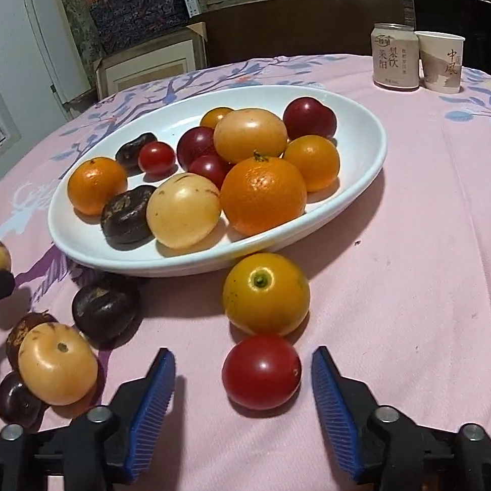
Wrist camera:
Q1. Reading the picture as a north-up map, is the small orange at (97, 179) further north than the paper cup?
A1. no

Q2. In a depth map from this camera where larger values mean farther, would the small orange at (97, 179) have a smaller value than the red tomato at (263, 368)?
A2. no

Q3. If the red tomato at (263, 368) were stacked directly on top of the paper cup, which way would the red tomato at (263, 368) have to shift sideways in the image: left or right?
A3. right

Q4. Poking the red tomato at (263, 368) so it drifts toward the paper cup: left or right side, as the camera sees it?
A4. left

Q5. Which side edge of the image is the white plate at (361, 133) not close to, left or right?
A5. left

